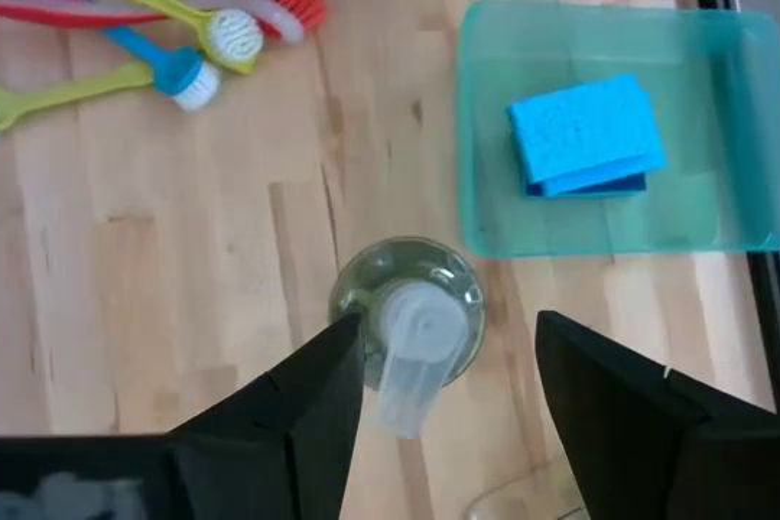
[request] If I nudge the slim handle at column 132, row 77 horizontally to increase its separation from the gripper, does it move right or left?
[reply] Left.
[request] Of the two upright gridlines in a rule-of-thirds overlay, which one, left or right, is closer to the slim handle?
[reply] Left.
